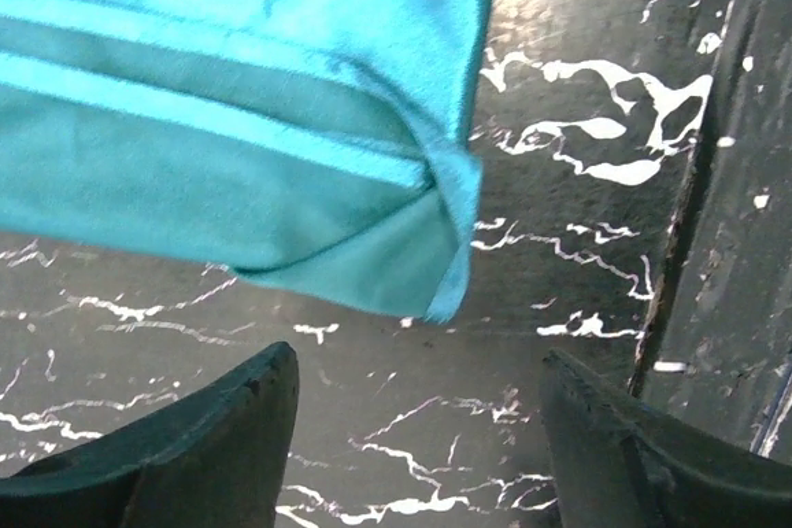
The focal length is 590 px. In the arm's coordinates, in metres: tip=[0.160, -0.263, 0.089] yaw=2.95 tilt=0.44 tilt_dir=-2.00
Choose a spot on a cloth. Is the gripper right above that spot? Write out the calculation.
Cloth: pixel (195, 106)
Spot straight below the gripper: (401, 274)
Offset right in the image ≈ -0.061 m
Offset up in the image ≈ 0.051 m
Image right, in the arm's axes = (cos(yaw), sin(yaw)) = (cos(2.95), sin(2.95)) = (-0.982, 0.190)
Image up, in the arm's axes = (-sin(yaw), cos(yaw)) = (-0.190, -0.982)
Move = offset right × image right + offset up × image up = -0.061 × (-0.982, 0.190) + 0.051 × (-0.190, -0.982) = (0.050, -0.062) m
New position = tip + move = (0.160, -0.263) + (0.050, -0.062) = (0.210, -0.325) m
Distance to move = √(0.050² + (-0.062)²) = 0.080 m
Lined up (within 0.02 m)? 0.080 ≥ 0.02, so no
